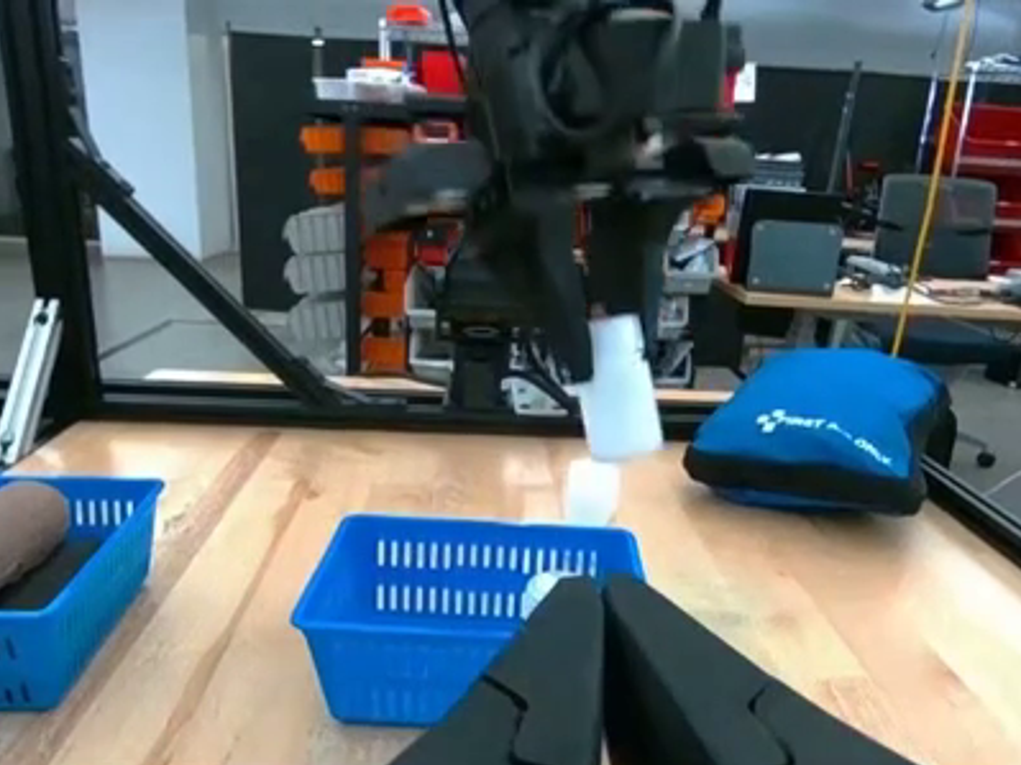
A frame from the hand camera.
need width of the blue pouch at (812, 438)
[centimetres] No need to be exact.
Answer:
17 cm
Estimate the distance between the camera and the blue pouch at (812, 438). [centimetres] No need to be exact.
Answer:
58 cm
